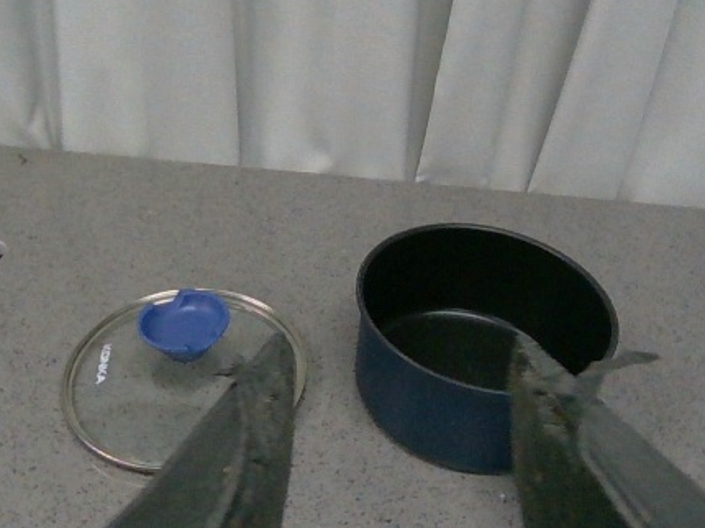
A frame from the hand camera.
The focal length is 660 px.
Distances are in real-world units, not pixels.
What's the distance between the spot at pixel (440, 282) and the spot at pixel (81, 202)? 373 millimetres
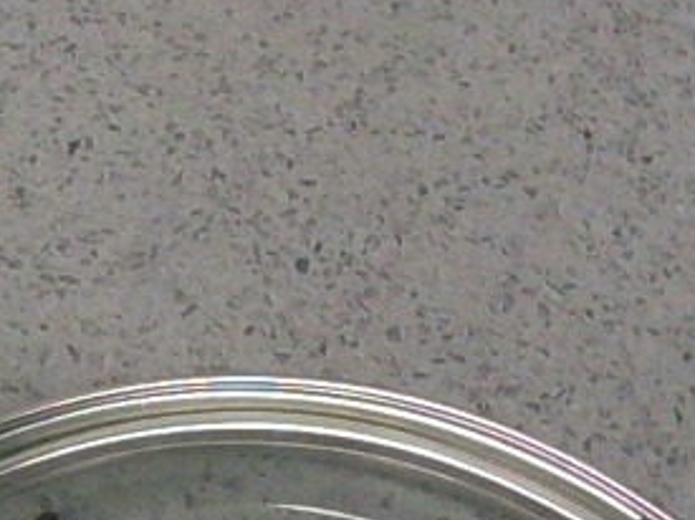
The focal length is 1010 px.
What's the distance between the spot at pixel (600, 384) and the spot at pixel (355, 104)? 75 millimetres
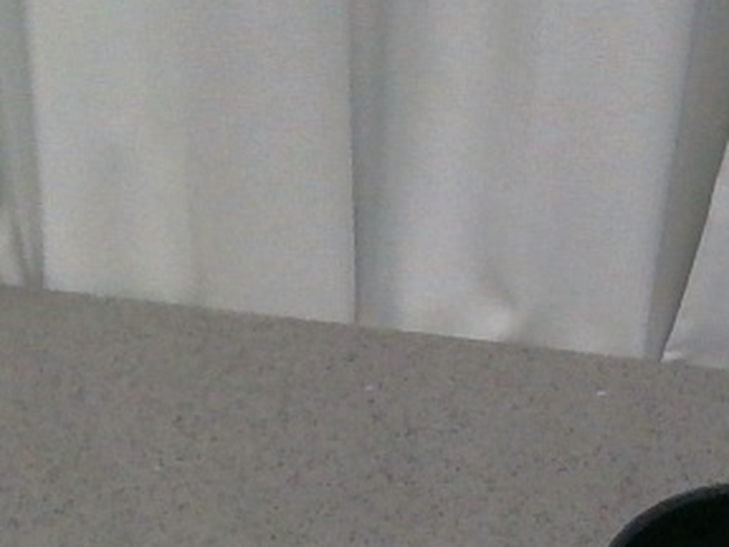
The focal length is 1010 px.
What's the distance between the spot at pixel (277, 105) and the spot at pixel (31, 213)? 189 millimetres
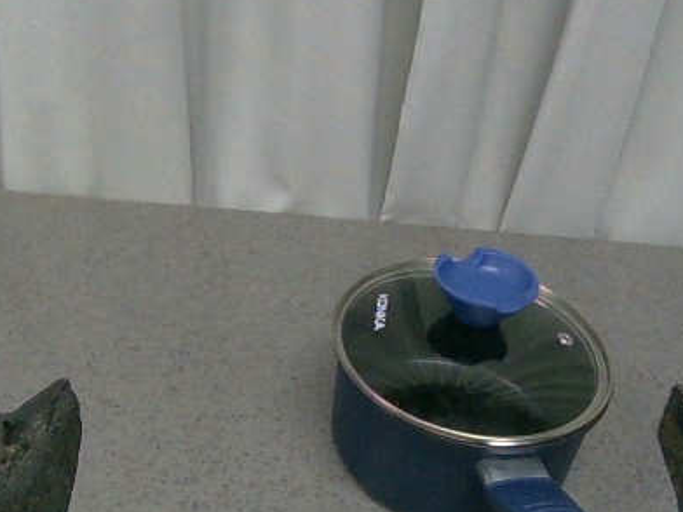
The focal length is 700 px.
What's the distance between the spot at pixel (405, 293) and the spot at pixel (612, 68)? 327 millimetres
